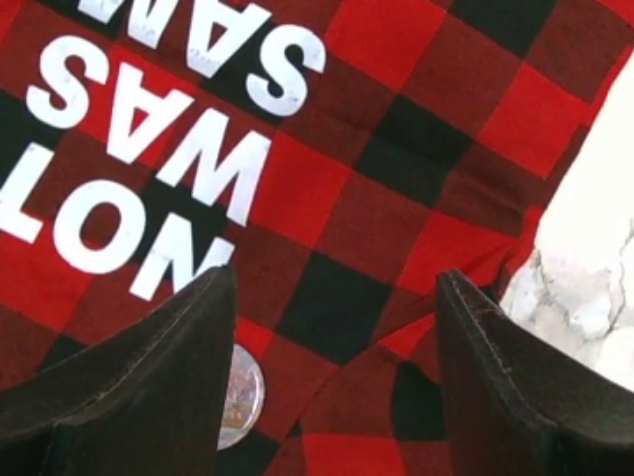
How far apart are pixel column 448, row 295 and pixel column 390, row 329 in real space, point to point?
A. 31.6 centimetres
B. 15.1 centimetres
B
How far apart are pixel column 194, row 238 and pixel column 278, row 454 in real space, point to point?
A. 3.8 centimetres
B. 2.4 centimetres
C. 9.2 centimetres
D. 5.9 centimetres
C
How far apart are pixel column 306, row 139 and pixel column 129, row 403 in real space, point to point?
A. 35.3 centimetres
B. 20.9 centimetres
B
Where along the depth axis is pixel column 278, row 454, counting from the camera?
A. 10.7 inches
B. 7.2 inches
A
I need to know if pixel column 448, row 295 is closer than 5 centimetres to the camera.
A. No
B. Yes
A
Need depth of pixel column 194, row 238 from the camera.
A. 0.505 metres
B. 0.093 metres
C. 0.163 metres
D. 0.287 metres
D
